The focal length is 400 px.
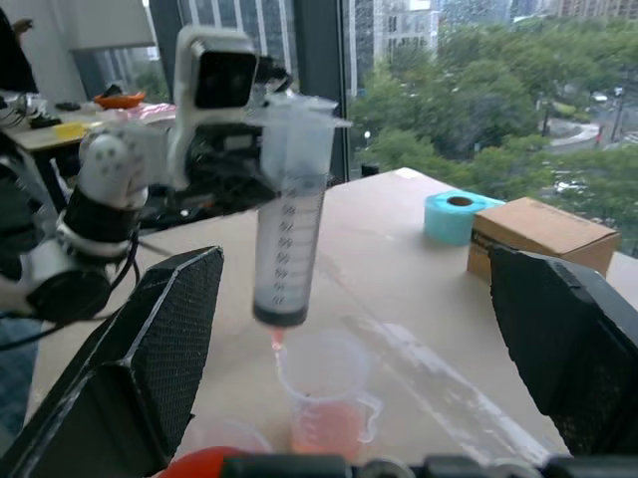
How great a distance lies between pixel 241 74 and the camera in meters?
0.255

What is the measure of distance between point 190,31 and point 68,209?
0.669 ft

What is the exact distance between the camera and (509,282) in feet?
0.296

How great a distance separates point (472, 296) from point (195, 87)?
1.287 feet

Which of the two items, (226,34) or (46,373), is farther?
(46,373)

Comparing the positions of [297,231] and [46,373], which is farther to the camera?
[46,373]

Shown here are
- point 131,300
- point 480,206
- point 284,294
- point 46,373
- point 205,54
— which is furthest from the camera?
point 480,206

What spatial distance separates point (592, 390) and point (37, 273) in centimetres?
39.4

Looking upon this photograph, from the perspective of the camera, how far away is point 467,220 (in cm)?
58.0

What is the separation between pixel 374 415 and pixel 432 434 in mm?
50

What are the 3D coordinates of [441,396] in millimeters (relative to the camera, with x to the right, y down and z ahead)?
(116, 144, 360)

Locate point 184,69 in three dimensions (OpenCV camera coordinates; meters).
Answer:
(-0.079, -0.104, 0.241)

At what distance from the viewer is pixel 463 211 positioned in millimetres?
579

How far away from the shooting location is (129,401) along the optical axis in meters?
0.062

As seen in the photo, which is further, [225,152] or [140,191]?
[140,191]

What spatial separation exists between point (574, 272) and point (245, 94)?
23.7cm

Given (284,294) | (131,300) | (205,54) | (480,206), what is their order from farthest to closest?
(480,206) → (284,294) → (205,54) → (131,300)

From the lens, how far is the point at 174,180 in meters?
0.264

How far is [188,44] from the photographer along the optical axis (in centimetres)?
23.3

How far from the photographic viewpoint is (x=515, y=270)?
0.088 meters

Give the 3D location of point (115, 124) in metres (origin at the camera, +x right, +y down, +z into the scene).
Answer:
(-0.159, -0.092, 0.314)

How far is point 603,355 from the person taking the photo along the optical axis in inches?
2.51

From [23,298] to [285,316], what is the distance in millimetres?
233
